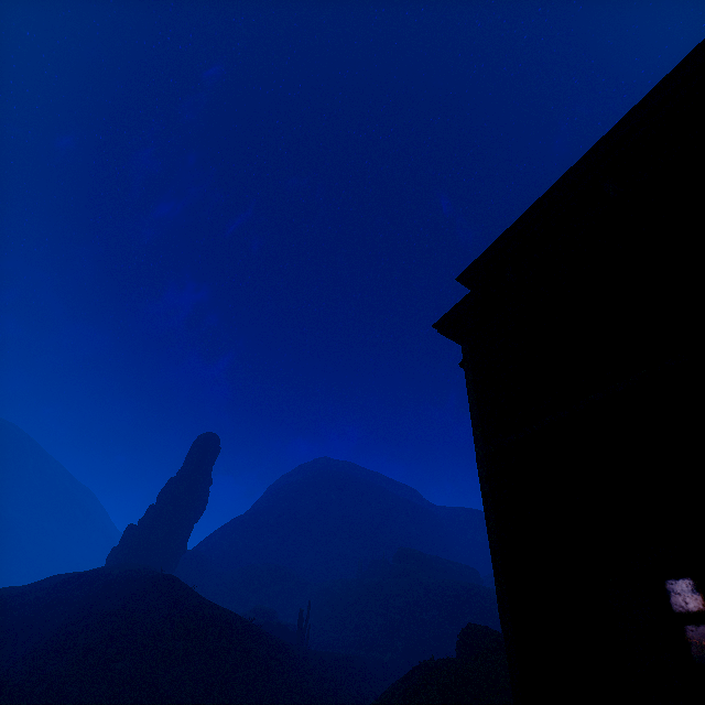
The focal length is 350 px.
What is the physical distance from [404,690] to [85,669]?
2508cm

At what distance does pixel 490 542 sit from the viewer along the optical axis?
15.1 ft

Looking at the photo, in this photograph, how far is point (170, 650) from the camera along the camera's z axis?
28.8 meters

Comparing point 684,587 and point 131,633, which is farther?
point 131,633

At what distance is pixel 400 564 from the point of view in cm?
6388

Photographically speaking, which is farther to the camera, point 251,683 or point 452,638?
point 452,638

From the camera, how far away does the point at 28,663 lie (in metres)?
29.0

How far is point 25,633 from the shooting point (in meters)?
35.9

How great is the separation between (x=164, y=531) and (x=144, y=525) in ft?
11.5

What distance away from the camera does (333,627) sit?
179 ft

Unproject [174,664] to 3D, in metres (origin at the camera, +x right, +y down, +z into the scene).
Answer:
(-13.99, 24.56, 27.72)

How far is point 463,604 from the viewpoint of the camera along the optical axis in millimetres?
51438

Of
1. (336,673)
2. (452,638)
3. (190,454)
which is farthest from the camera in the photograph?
(190,454)

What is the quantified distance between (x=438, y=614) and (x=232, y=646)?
105 ft

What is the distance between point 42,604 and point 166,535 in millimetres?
21880

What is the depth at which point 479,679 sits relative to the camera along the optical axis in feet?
57.9

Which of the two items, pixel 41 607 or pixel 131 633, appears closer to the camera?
pixel 131 633

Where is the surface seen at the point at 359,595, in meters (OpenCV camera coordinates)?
(1.18, 40.12, 58.22)

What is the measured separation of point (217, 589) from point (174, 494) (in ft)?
69.8

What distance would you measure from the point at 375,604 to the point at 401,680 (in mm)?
36266

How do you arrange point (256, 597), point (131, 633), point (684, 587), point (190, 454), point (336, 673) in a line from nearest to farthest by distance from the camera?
point (684, 587) → point (131, 633) → point (336, 673) → point (256, 597) → point (190, 454)

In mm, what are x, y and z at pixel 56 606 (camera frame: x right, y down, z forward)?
(-33458, 28722, 39875)

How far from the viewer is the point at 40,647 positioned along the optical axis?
1222 inches
